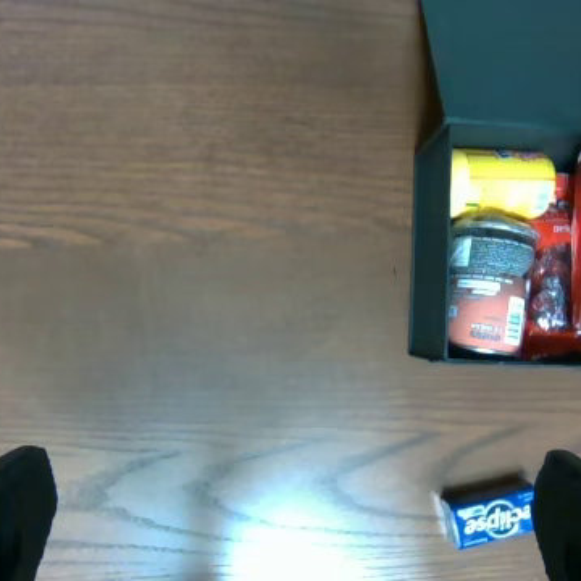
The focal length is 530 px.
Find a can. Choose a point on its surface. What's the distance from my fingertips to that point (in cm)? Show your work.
Where the fingertips would meet: pixel (283, 475), depth ≈ 9.5 cm
Can: pixel (491, 236), depth ≈ 40.5 cm
Forward = object depth - fingertip depth = 40.5 - 9.5 = 31.0 cm
Right of the fingertips ≈ 15.8 cm
Down from the fingertips ≈ -7.5 cm
Distance = √(forward² + right² + down²) = √(31.0² + 15.8² + (-7.5)²) = 35.6 cm
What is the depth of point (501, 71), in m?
0.43
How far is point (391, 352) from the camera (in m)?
0.47
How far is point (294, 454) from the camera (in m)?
0.46
